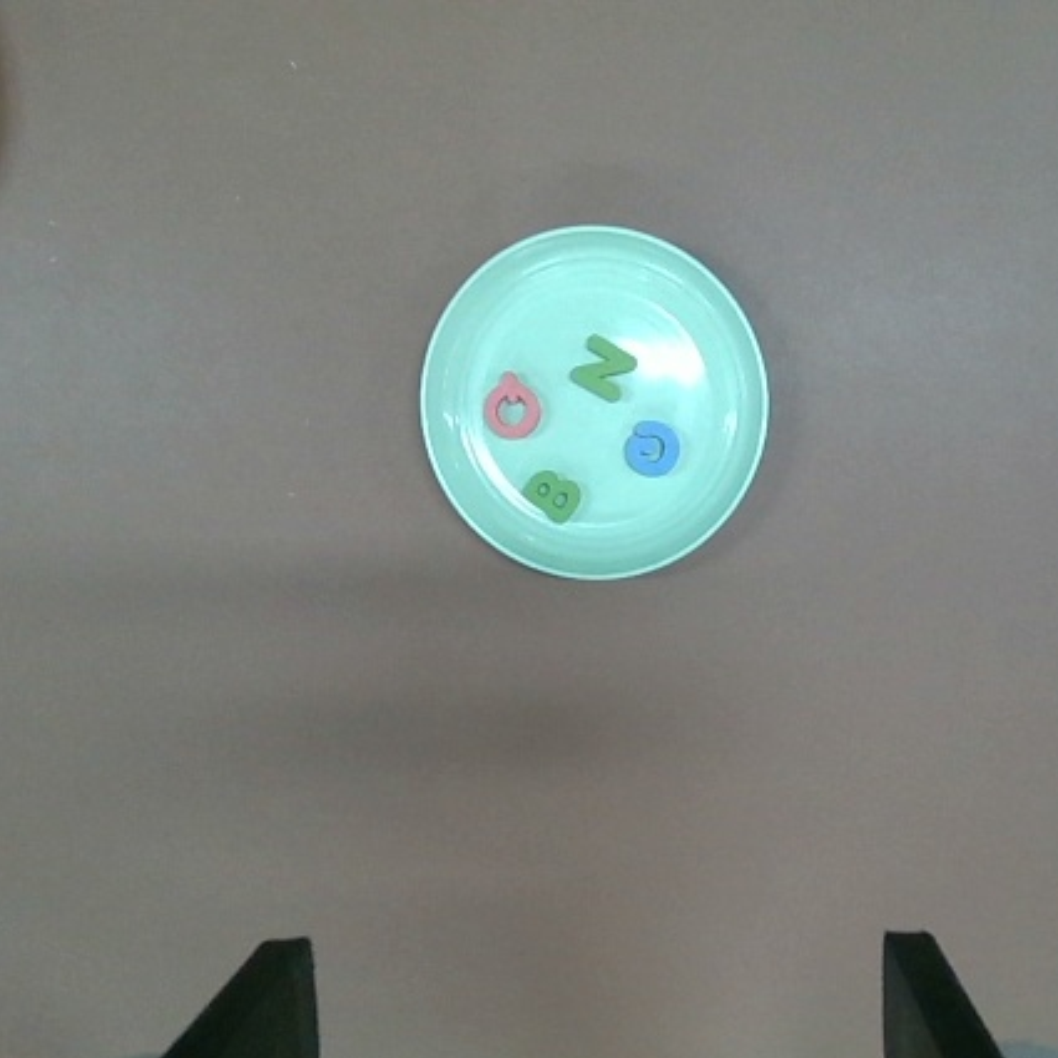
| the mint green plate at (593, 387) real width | 198 mm. |
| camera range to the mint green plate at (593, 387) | 567 mm. |
